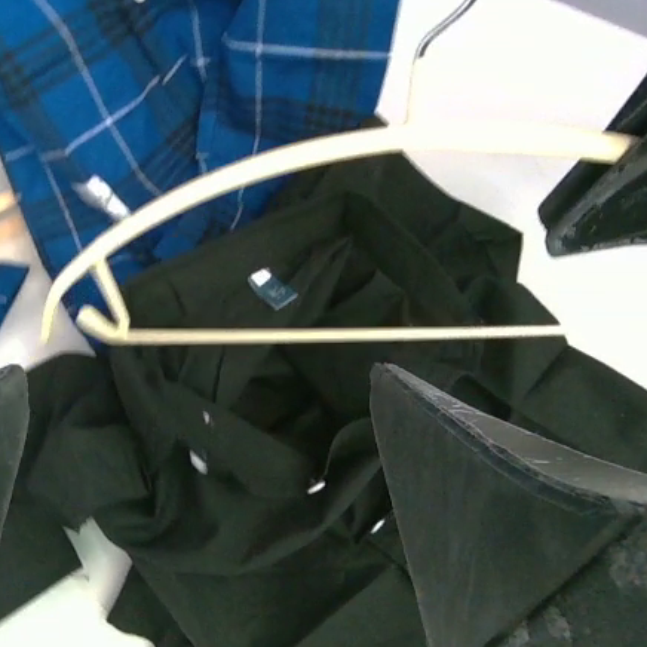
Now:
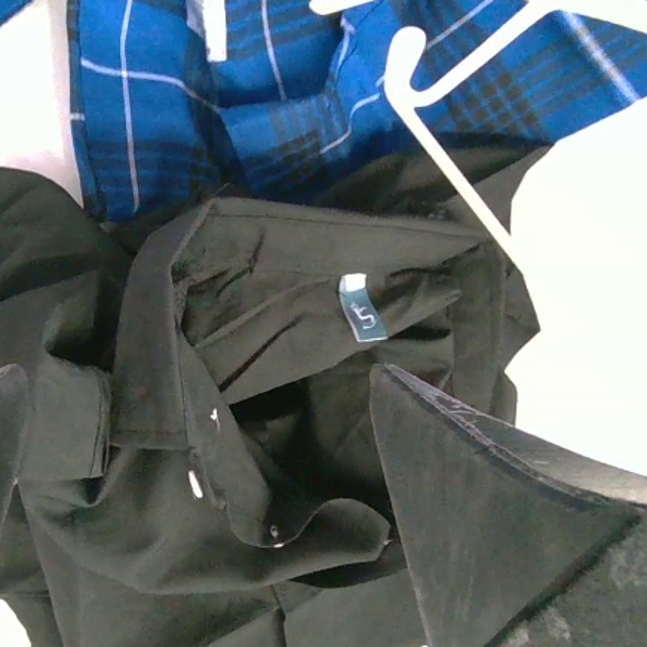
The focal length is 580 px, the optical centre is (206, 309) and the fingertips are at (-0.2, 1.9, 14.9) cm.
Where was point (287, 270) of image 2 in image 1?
[206, 297]
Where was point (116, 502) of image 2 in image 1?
[178, 514]
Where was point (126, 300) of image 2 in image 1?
[115, 376]
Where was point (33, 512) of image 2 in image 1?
[122, 546]
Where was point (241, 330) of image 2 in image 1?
[200, 352]
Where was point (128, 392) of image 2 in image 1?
[141, 430]
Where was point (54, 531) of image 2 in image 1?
[141, 552]
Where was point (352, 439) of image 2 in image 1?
[346, 386]
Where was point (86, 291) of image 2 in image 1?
[100, 390]
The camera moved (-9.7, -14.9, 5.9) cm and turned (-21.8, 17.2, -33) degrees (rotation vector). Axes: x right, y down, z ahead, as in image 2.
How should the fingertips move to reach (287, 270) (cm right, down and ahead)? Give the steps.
Same point in image 1: (206, 297)
Lens distortion: small
Without the rotation = (206, 297) rotated by (21.8, -17.2, 33) degrees = (103, 17)
Parallax in y = 17 - 270 = -253 px
Pixels from centre = 17 - 309 = -292 px
Depth = (focal length · move down - pixels from centre · move ahead) / parallax = (580 · (-14.9) - (-292) · 5.9) / (-253) = (-8642 - (-1722.8)) / (-253) = -6919.2 / (-253) = 27.3 cm
Right of the camera = (x - centre x) · depth / focal length = (287 - 206) · 27.3 / 580 = 3.8 cm
Down from the camera = (y - centre y) · depth / focal length = (270 - 309) · 27.3 / 580 = -1.8 cm
From the fingertips = (right, down, depth) - fingertips = (3.8, -1.8, 27.3) - (-0.2, 1.9, 14.9) = (4.0, -3.7, 12.4) cm
If I closed now, would that point be between the fingertips? no
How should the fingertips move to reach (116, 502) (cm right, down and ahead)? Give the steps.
Same point in image 1: (178, 514)
Lens distortion: small
Without the rotation = (178, 514) rotated by (21.8, -17.2, 33) degrees = (-42, 202)
Parallax in y = 202 - 502 = -300 px
Pixels from centre = 202 - 309 = -107 px
Depth = (focal length · move down - pixels from centre · move ahead) / parallax = (580 · (-14.9) - (-107) · 5.9) / (-300) = (-8642 - (-631.3)) / (-300) = -8010.7 / (-300) = 26.7 cm
Right of the camera = (x - centre x) · depth / focal length = (116 - 206) · 26.7 / 580 = -4.1 cm
Down from the camera = (y - centre y) · depth / focal length = (502 - 309) · 26.7 / 580 = 8.9 cm
From the fingertips = (right, down, depth) - fingertips = (-4.1, 8.9, 26.7) - (-0.2, 1.9, 14.9) = (-3.9, 7.0, 11.8) cm
If I closed now, would that point be between the fingertips? no
